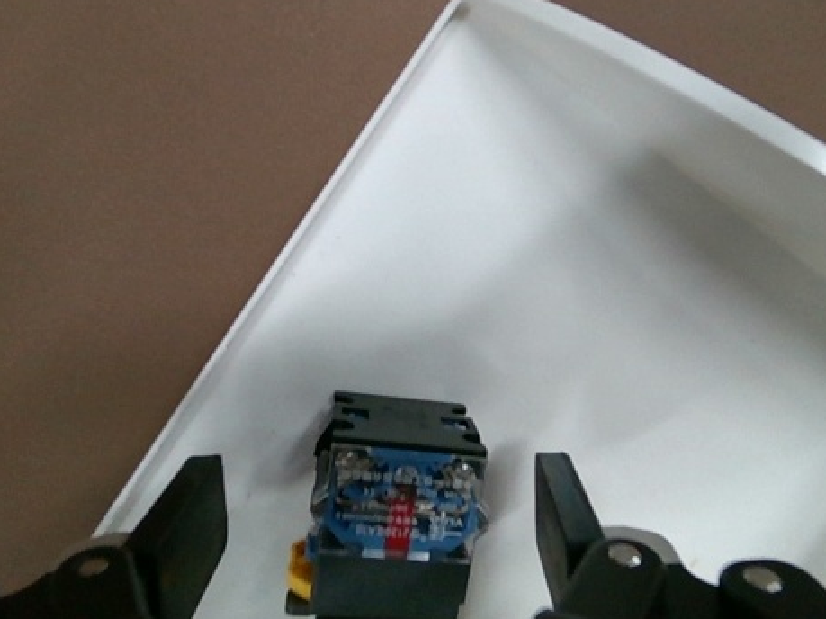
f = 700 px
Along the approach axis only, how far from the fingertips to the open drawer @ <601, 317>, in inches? 0.7 inches
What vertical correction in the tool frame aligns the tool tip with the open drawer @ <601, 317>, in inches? Up 1.4 inches
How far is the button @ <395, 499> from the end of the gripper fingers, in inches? 0.8 inches
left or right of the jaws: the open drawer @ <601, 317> Right
